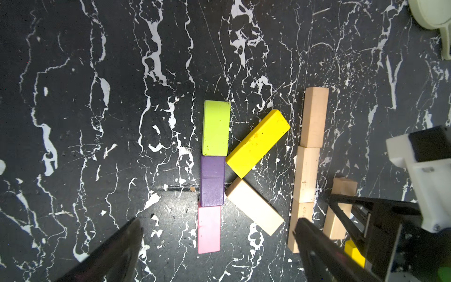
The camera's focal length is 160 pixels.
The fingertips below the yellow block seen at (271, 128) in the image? Yes.
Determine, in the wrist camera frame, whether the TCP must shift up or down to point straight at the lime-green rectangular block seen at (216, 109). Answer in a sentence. To face the lime-green rectangular block seen at (216, 109) head-on, the arm should shift in its camera frame up.
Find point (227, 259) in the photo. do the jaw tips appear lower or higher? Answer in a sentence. The jaw tips are higher in the photo.
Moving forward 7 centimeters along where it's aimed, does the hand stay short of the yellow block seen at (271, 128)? Yes.
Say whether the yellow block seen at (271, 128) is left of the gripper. No.
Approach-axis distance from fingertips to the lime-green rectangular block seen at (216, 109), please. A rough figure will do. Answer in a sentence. The along-axis distance from the fingertips to the lime-green rectangular block seen at (216, 109) works out to 11 centimeters.
